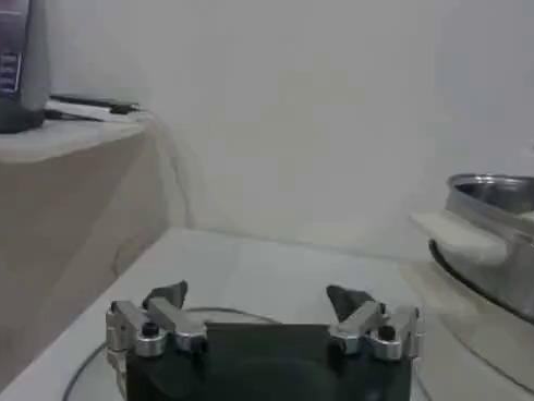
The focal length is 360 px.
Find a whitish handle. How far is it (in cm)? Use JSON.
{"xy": [457, 235], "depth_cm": 29.9}
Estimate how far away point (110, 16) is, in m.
0.678
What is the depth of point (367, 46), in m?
0.606
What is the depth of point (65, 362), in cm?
37.2
